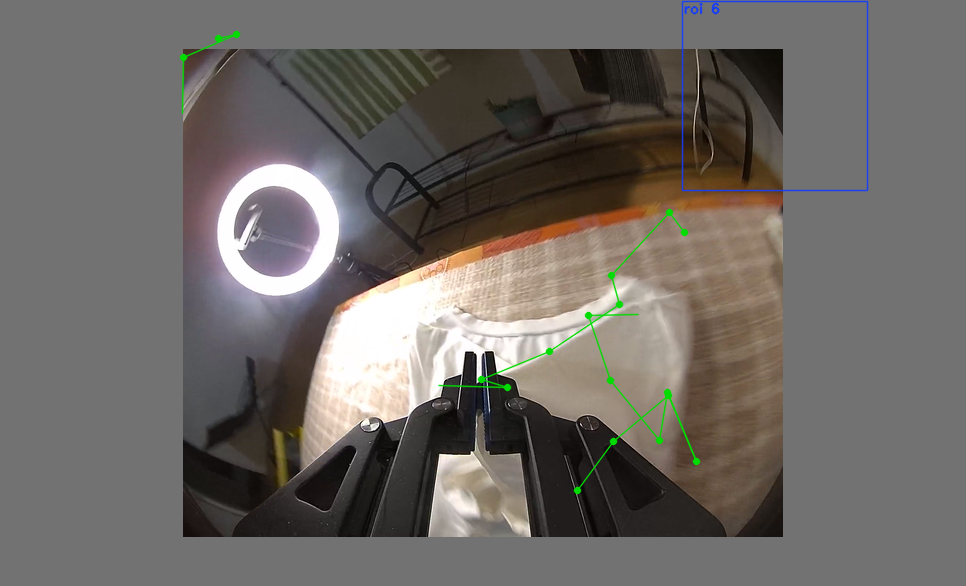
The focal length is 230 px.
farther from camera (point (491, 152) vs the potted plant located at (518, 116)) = point (491, 152)
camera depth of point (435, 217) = 1.029m
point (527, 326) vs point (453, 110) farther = point (453, 110)
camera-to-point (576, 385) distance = 0.144m
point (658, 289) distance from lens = 0.139m
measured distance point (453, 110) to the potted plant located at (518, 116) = 0.518m
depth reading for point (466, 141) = 0.955m
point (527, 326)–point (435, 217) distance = 0.965m
